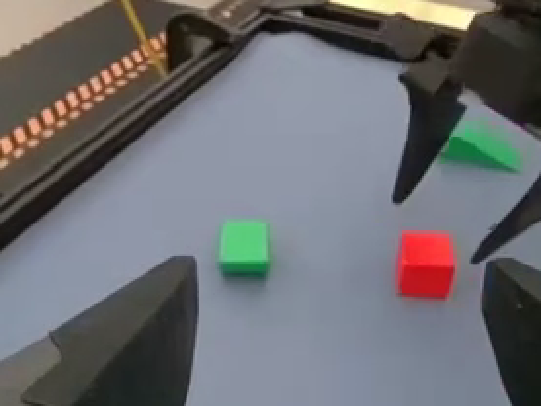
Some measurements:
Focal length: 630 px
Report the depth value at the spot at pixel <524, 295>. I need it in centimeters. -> The camera is 9.0 centimeters from the spot at pixel <524, 295>.
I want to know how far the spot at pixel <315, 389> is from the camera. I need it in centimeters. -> Close to 33.7 centimeters.
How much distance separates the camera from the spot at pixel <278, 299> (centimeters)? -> Somewhere near 38.6 centimeters.
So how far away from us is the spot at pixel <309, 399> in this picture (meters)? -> It's 0.333 meters away.
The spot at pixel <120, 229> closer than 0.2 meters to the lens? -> No
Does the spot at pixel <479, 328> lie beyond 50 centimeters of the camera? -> No
